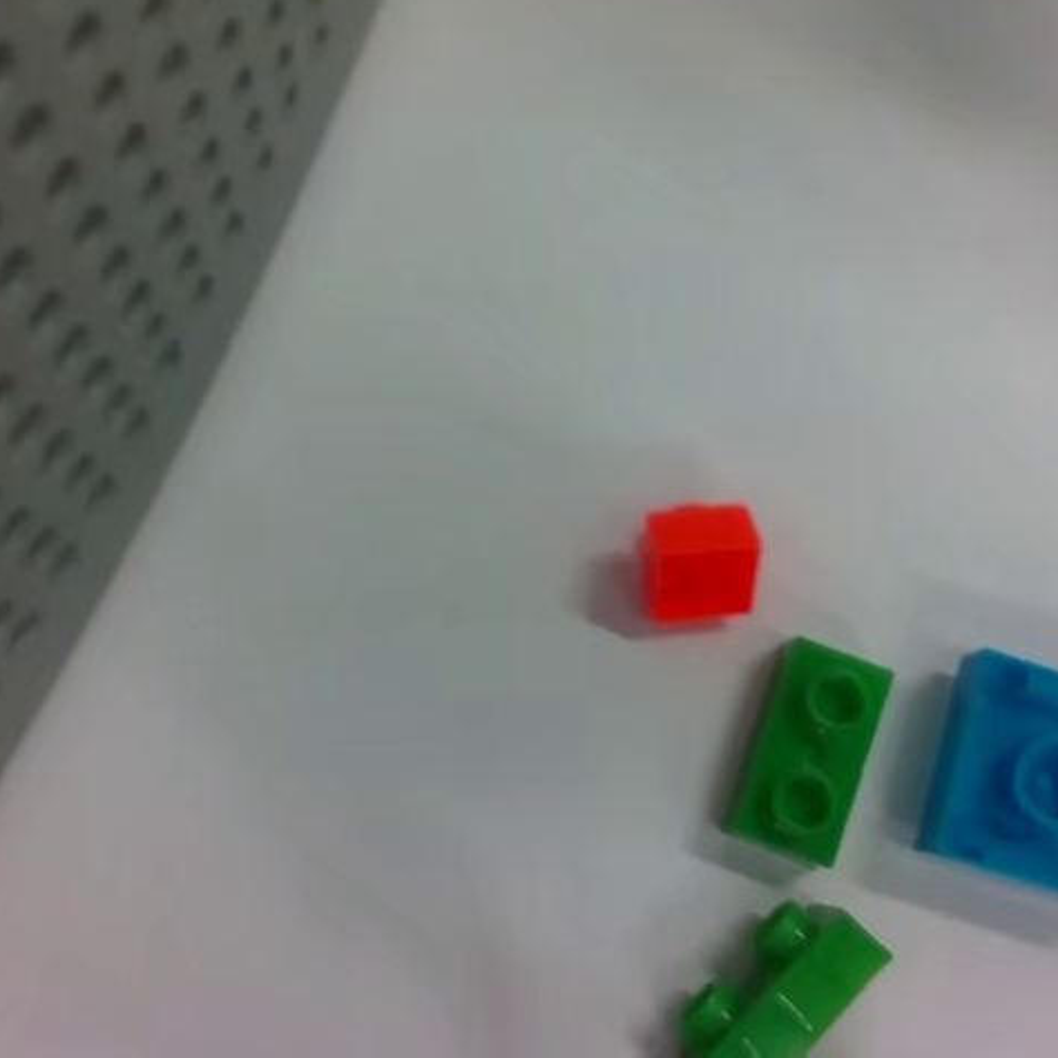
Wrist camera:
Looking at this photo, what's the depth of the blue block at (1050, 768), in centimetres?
20.2 cm from the camera.
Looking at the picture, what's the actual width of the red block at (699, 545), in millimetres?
Probably around 17 mm.
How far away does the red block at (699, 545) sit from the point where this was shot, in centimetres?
It's 20.3 cm away.
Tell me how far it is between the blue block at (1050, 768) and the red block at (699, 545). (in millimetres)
Roughly 61 mm in a straight line.
